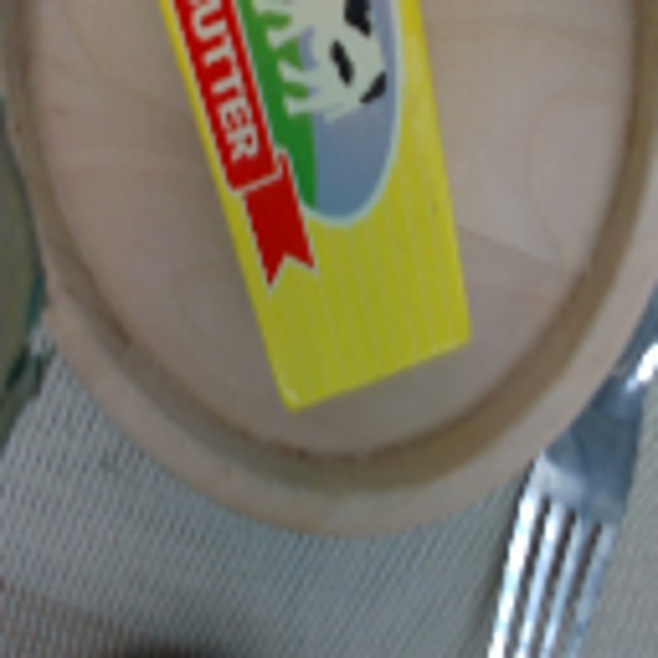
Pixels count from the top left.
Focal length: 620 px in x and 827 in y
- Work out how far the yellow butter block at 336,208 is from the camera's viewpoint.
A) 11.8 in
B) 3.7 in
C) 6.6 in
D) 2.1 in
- B) 3.7 in
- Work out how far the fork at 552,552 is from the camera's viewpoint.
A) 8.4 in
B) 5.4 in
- B) 5.4 in
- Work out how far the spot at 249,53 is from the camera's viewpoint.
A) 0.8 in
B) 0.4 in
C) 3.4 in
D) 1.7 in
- C) 3.4 in
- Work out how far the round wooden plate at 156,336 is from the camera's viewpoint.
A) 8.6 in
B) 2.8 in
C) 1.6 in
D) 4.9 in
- D) 4.9 in
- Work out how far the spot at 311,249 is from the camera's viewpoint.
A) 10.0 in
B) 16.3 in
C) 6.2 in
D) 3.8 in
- D) 3.8 in
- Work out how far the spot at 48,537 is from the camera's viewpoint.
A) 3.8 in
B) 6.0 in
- B) 6.0 in
